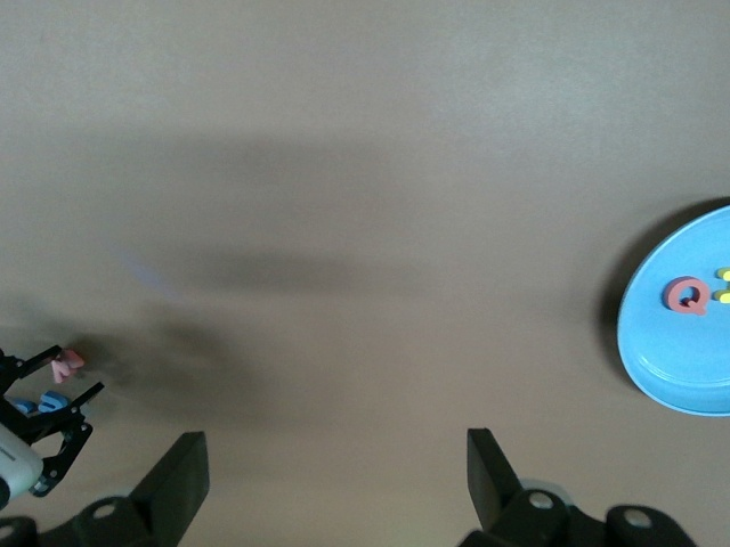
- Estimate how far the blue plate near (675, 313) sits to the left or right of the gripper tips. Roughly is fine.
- Right by 0.28 metres.
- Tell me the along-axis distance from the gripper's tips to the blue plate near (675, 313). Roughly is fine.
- 0.22 metres.
